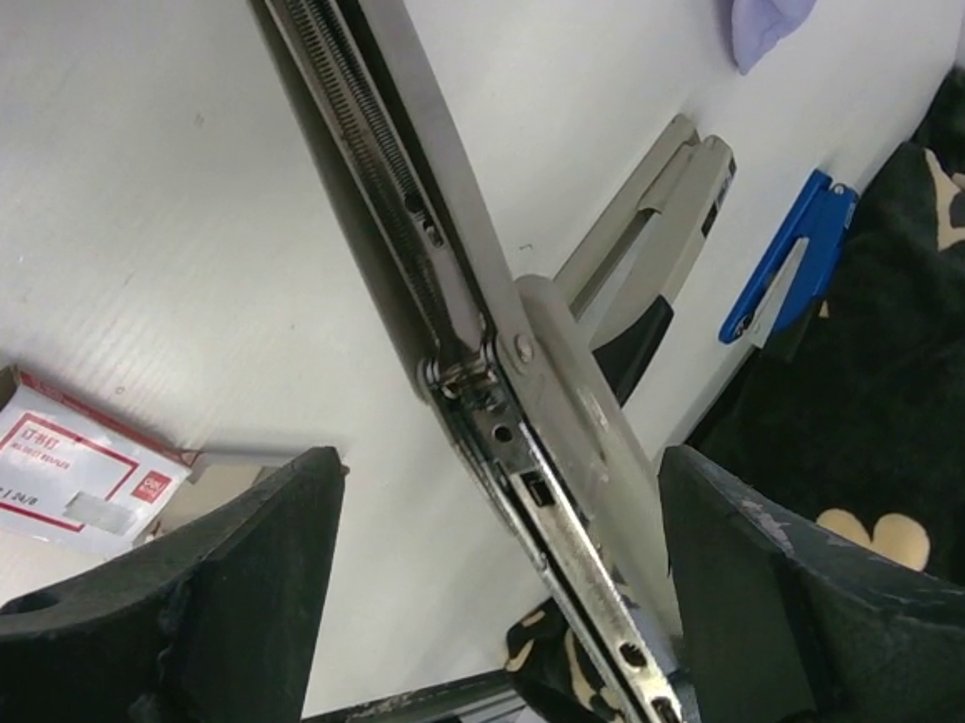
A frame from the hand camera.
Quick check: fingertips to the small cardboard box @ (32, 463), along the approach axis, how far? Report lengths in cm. 2.5 centimetres from the fingertips.
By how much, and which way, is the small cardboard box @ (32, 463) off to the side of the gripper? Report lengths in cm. It comes to 12.9 centimetres to the left.
